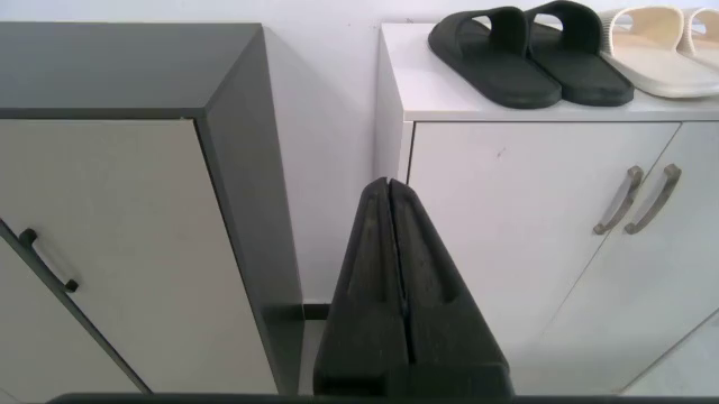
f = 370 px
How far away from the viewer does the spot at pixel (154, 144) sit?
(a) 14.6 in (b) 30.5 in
(a) 14.6 in
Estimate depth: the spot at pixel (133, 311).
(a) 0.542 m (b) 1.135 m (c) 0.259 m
(a) 0.542 m
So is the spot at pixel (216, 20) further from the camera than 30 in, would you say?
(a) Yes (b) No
(b) No
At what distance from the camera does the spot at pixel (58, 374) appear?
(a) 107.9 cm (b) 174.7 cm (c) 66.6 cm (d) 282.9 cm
(c) 66.6 cm
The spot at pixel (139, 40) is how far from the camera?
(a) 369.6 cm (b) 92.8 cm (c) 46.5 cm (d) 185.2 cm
(c) 46.5 cm
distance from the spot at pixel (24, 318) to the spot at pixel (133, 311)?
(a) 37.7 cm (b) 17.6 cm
(b) 17.6 cm
